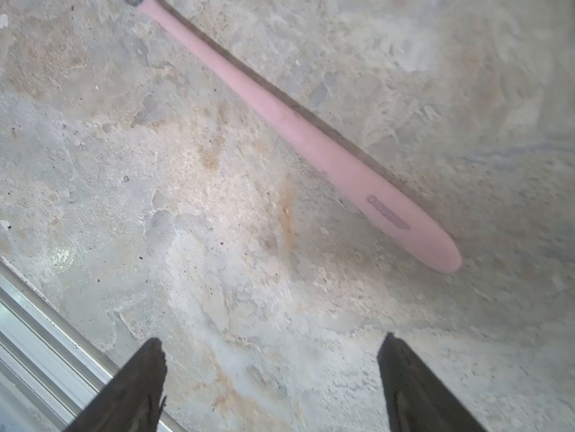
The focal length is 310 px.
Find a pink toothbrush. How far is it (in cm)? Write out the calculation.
Position in the image: (398, 217)
Edges: (139, 2), (459, 267)
Apparent span = √((459 − 139)² + (267 − 2)²) = 415 px
True span ≈ 17.6 cm
Depth = focal length × true span ÷ apparent span = 310 × 17.6 ÷ 415 = 13.1 cm
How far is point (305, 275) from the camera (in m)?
0.143
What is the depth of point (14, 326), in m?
0.209
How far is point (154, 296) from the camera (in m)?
0.172
